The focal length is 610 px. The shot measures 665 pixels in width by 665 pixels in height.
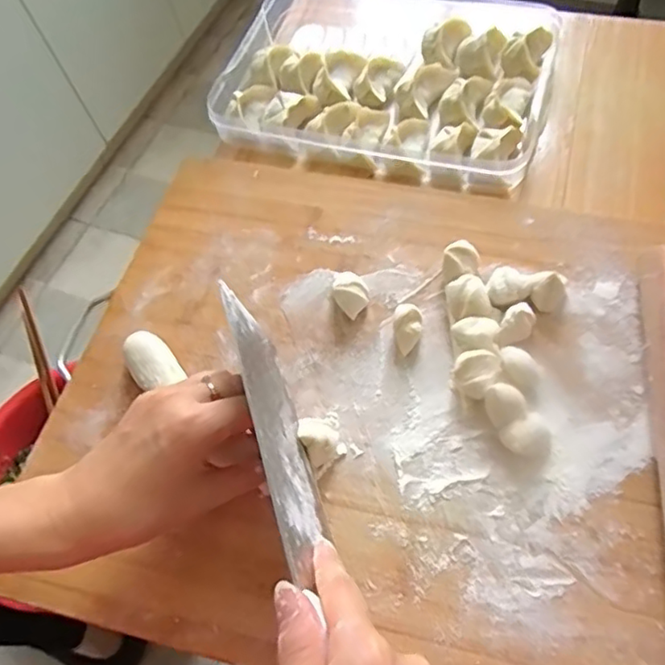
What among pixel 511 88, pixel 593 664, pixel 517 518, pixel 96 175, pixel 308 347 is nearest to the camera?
pixel 593 664

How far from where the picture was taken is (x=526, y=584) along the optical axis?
32.0 cm

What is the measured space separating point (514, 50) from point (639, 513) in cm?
39.9

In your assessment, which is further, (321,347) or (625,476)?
(321,347)

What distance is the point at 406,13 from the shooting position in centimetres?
59.6

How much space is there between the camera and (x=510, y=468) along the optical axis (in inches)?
13.82

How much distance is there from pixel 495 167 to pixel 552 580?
11.66 inches

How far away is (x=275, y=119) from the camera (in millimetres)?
516

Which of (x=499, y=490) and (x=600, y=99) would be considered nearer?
(x=499, y=490)

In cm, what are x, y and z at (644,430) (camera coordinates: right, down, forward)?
(18.9, 5.9, 35.1)

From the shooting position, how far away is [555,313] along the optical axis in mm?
397

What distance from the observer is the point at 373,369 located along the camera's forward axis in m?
0.398

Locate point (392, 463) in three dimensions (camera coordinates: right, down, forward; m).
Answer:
(0.037, 0.080, 0.364)

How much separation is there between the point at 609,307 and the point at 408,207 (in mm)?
163

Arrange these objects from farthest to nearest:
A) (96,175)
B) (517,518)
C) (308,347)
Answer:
(96,175) → (308,347) → (517,518)

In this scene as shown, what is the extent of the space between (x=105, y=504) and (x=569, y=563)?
246mm

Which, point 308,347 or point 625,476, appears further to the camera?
point 308,347

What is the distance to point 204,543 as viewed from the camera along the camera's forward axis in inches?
14.13

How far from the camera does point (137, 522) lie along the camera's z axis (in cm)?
30.3

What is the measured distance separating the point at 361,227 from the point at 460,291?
100 mm

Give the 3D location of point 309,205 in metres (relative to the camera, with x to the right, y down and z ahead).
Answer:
(-0.017, -0.097, 0.473)

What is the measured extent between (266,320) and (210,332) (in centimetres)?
4.2

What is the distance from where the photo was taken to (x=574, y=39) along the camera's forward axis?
548mm
